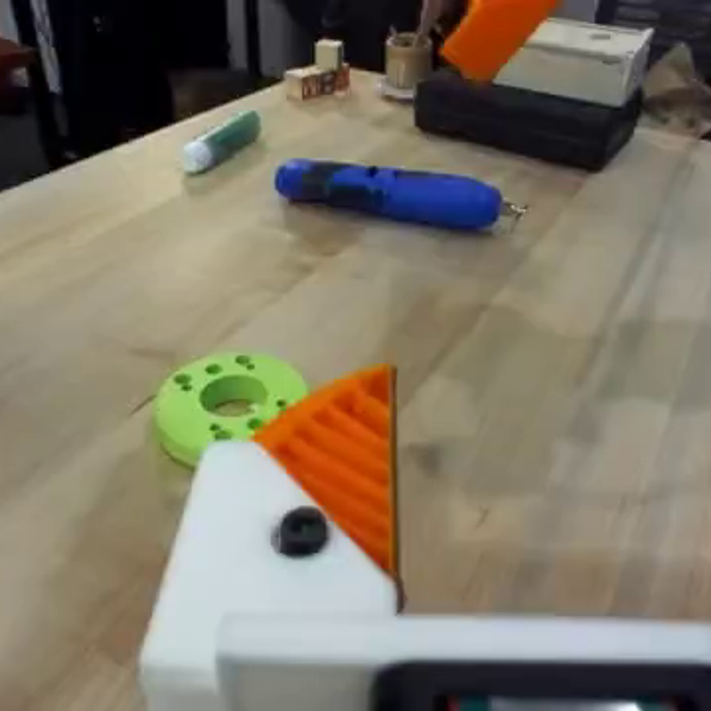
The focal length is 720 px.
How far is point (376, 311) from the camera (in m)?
0.528
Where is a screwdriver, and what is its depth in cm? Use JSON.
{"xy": [411, 196], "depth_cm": 62.4}
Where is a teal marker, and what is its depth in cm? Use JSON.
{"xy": [228, 139], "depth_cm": 74.5}
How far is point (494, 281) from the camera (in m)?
0.573
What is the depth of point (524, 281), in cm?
57.6
